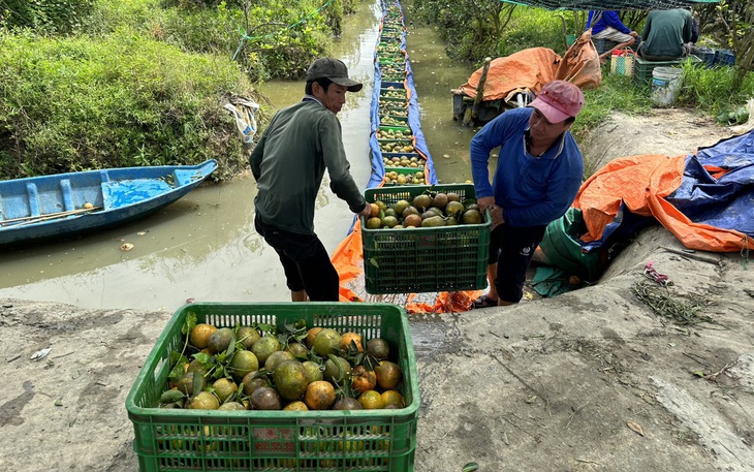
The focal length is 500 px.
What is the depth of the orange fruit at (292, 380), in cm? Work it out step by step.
Endpoints: (290, 359), (290, 401)
Physical size ≈ 16.1 cm
Apparent size = 401 − 359 = 42 px
Distance from the camera = focal length × physical size ÷ apparent size = 500 × 16.1 ÷ 42 = 191.7 cm
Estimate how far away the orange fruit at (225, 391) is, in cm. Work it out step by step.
Endpoints: (215, 395), (233, 381)
Physical size ≈ 8.7 cm
Apparent size = √((233 − 215)² + (395 − 381)²) = 23 px
Distance from the camera = focal length × physical size ÷ apparent size = 500 × 8.7 ÷ 23 = 189.1 cm
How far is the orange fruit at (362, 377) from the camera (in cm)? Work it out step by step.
Endpoints: (361, 365), (361, 392)
Physical size ≈ 11.2 cm
Apparent size = 392 − 365 = 27 px
Distance from the camera = focal length × physical size ÷ apparent size = 500 × 11.2 ÷ 27 = 207.4 cm
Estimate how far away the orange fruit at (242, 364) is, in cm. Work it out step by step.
Endpoints: (231, 369), (255, 355)
Physical size ≈ 11.9 cm
Apparent size = √((255 − 231)² + (369 − 355)²) = 28 px
Distance from the camera = focal length × physical size ÷ apparent size = 500 × 11.9 ÷ 28 = 212.5 cm
